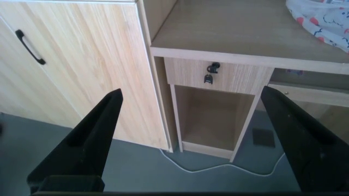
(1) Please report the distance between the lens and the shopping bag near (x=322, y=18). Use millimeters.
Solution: It's about 409 mm away.
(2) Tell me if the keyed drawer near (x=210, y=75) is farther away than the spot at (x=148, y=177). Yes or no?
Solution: No.
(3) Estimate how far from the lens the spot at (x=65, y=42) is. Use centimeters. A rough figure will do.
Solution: It's 51 cm away.
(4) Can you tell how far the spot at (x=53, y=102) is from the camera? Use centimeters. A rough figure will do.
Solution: 80 cm or so.
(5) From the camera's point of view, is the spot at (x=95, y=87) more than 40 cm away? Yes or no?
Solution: Yes.
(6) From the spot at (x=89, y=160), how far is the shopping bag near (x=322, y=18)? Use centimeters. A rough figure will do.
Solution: Around 54 cm, point to point.
